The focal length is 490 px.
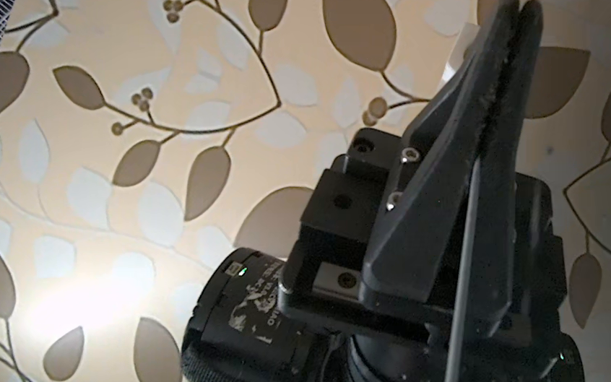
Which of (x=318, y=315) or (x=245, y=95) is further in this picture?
(x=245, y=95)

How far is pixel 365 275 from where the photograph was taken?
0.145 m

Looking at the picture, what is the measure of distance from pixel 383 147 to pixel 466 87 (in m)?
0.066

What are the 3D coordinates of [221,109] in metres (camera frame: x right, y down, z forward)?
(-0.108, -0.111, 0.768)

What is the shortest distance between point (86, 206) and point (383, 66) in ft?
1.548

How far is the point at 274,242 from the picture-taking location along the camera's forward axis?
2.470 ft

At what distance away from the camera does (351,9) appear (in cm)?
69.7

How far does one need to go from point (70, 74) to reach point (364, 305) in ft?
2.583

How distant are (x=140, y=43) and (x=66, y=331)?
40.6 centimetres

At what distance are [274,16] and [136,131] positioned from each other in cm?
25.3

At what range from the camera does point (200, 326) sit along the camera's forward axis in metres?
0.237

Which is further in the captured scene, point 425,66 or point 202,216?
point 202,216

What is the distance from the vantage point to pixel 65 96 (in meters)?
0.844

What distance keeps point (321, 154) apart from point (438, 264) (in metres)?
0.591

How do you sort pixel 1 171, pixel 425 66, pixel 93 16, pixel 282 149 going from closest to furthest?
pixel 425 66 → pixel 282 149 → pixel 93 16 → pixel 1 171

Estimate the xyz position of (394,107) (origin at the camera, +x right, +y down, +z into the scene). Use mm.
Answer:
(127, -110, 683)

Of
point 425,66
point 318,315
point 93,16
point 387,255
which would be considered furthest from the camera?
point 93,16

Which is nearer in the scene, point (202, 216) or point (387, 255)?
point (387, 255)

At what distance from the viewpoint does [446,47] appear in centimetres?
65.4

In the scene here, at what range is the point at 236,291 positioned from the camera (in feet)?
0.785

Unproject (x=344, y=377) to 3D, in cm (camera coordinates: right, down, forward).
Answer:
(1.9, 7.6, 22.2)

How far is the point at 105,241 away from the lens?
2.747 ft

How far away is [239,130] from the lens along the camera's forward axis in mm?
761
